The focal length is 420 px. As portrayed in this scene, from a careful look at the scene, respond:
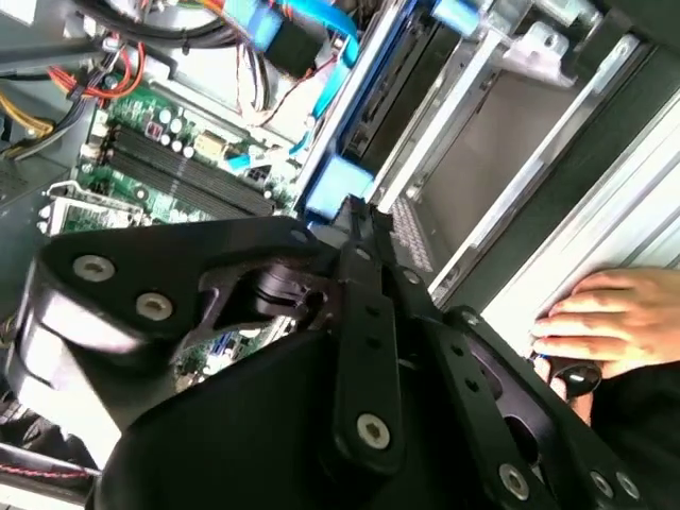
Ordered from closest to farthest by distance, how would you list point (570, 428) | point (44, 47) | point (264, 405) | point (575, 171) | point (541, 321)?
point (264, 405) → point (570, 428) → point (575, 171) → point (44, 47) → point (541, 321)

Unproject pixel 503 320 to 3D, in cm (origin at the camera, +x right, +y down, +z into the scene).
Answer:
(16.5, 6.8, 42.1)

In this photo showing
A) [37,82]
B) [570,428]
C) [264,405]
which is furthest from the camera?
[37,82]

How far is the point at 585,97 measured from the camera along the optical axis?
0.16 m

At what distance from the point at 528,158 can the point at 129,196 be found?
0.976ft

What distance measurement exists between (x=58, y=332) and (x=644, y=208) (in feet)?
1.41

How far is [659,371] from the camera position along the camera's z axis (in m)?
0.49

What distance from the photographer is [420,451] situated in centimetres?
7.4

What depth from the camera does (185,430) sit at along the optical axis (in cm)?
5.8

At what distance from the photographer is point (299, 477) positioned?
60mm

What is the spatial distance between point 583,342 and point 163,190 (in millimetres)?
386

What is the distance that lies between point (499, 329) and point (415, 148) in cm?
30.2

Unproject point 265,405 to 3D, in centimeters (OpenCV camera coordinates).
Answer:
(-1.2, 2.5, 6.8)

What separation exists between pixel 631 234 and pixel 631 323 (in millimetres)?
80

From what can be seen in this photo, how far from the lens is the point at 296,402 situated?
72 mm

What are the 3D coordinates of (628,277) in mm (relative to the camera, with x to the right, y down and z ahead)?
(259, 22, 372)

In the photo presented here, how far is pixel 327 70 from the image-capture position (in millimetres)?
298

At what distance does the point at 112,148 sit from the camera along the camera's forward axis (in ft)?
1.03

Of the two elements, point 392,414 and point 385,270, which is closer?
point 392,414

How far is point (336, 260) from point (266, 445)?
62 millimetres

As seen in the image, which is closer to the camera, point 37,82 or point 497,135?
point 497,135

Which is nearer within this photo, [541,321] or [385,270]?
[385,270]

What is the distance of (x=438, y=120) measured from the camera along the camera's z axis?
0.580ft
